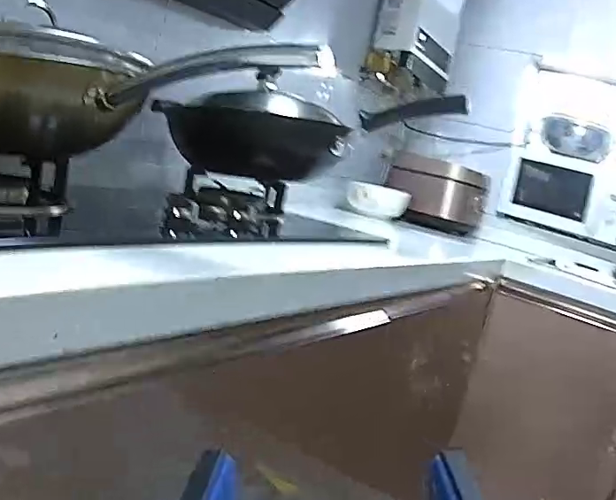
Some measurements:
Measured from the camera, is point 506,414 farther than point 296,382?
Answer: yes
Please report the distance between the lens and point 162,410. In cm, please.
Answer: 40.3 cm
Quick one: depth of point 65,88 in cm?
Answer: 45.6 cm
